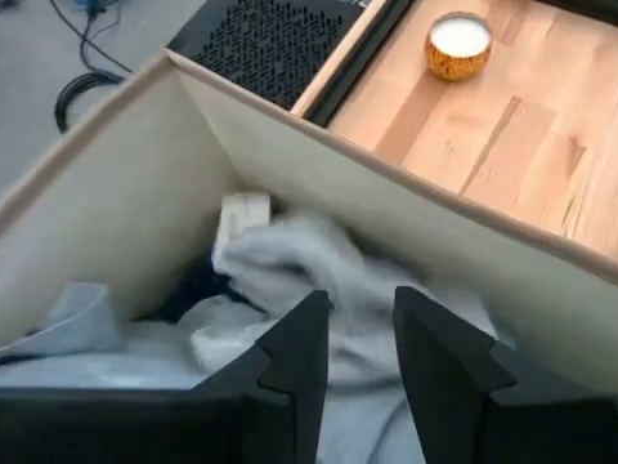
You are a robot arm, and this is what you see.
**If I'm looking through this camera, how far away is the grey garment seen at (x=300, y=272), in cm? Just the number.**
23.8

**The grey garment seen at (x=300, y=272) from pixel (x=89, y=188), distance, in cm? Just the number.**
11.4

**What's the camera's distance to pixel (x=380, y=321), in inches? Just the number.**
8.6

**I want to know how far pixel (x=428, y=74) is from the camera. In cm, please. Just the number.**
40.9

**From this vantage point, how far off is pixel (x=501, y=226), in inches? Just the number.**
5.9

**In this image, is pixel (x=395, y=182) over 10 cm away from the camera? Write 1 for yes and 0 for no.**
1

